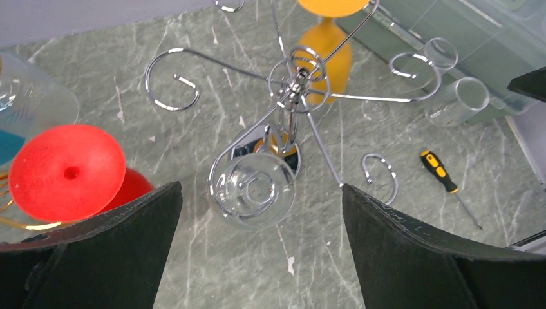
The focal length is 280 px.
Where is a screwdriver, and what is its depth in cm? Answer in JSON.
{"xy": [431, 161], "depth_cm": 57.3}
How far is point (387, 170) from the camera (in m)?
0.586
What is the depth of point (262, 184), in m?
0.215
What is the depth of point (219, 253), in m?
0.510
